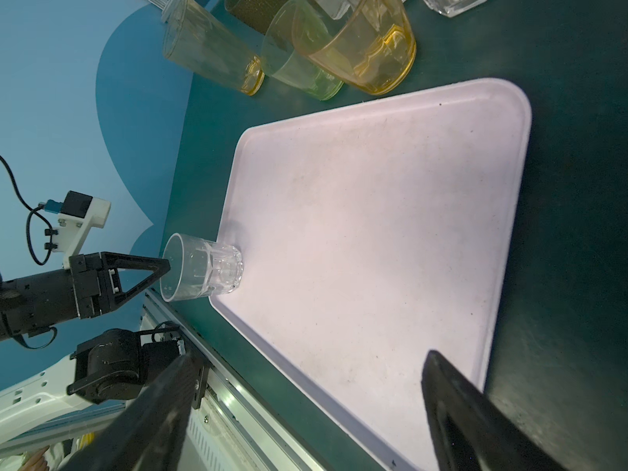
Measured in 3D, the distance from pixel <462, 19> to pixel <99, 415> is 99.6 cm.
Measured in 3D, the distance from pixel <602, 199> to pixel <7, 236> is 88.6 cm.
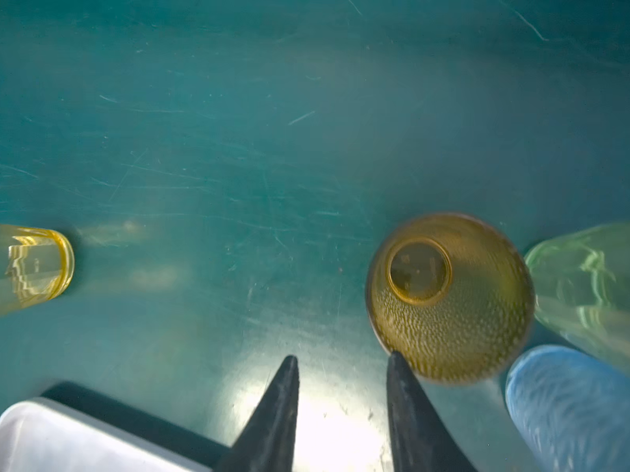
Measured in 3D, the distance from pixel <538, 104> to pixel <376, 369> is 21.8 cm.
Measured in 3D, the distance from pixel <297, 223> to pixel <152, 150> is 14.4 cm.
